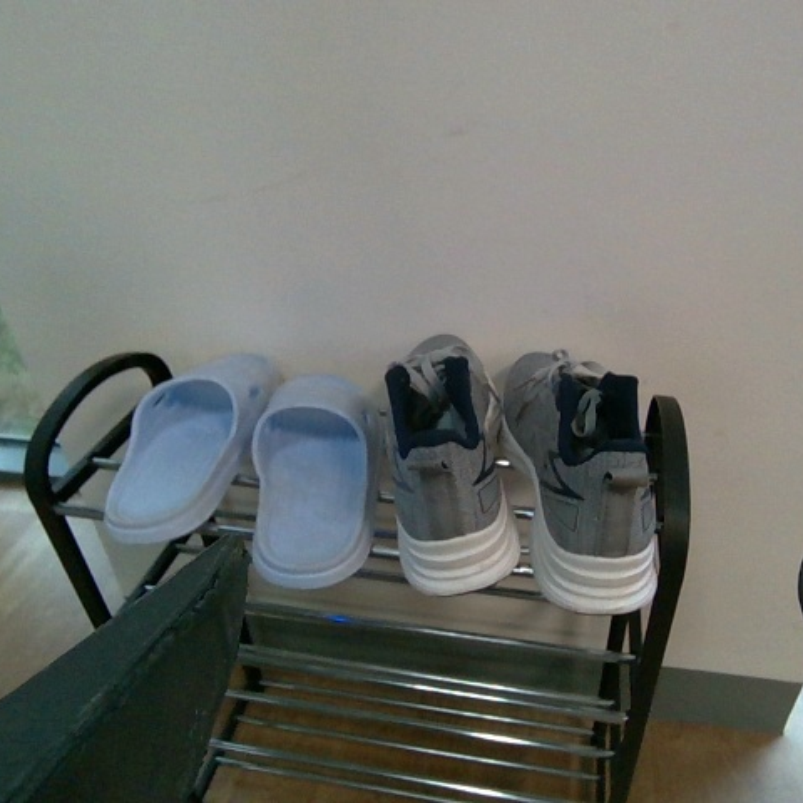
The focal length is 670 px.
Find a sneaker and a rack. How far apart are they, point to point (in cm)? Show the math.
Sneaker: at (457, 531), depth ≈ 41.6 cm
Rack: at (412, 735), depth ≈ 80.7 cm
Gap across the image ≈ 32.7 cm
Depth gap = 80.7 - 41.6 = 39.1 cm
Total distance = sqrt(gap across the image^2 + depth gap^2) = sqrt(32.7^2 + 39.1^2) = 51.0 cm
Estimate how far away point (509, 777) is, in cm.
77.0
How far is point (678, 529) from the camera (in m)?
0.38
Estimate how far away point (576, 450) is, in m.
0.41
